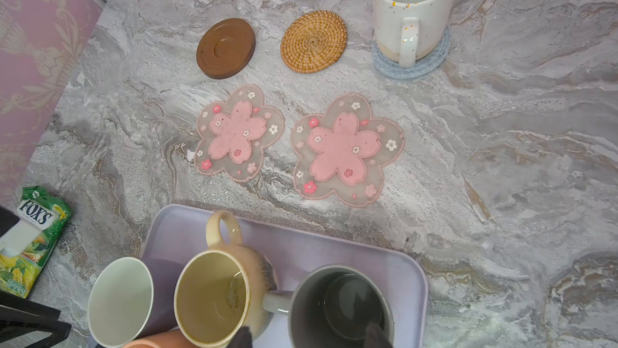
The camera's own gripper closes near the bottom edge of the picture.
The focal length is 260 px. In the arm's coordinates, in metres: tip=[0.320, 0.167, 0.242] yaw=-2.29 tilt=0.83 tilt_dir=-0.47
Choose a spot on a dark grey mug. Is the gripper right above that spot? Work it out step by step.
Dark grey mug: pixel (335, 303)
Where the gripper would land: (354, 304)
Offset right in the picture ~ -0.022 m
Offset up in the picture ~ 0.001 m
Picture right, in the arm's axes = (cos(yaw), sin(yaw)) = (cos(-2.29), sin(-2.29)) = (-0.659, -0.752)
Picture up, in the arm's axes = (-sin(yaw), cos(yaw)) = (0.752, -0.659)
Move = offset right * picture right + offset up * picture up = -0.022 * (-0.659, -0.752) + 0.001 * (0.752, -0.659) = (0.015, 0.016) m
Goal = tip + move = (0.320, 0.167) + (0.015, 0.016) = (0.335, 0.183) m
Distance to move = sqrt(0.015**2 + 0.016**2) = 0.022 m
Lined up (within 0.02 m)? 0.022 >= 0.02, so no
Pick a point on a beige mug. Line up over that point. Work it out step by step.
Beige mug: pixel (209, 299)
Where the gripper would land: (354, 304)
Offset right in the picture ~ -0.159 m
Offset up in the picture ~ 0.006 m
Picture right, in the arm's axes = (cos(yaw), sin(yaw)) = (cos(-2.29), sin(-2.29)) = (-0.659, -0.752)
Picture up, in the arm's axes = (-sin(yaw), cos(yaw)) = (0.752, -0.659)
Move = offset right * picture right + offset up * picture up = -0.159 * (-0.659, -0.752) + 0.006 * (0.752, -0.659) = (0.109, 0.116) m
Goal = tip + move = (0.320, 0.167) + (0.109, 0.116) = (0.429, 0.283) m
Distance to move = sqrt(0.109**2 + 0.116**2) = 0.159 m
Lined up already (within 0.02 m)? 0.159 >= 0.02, so no
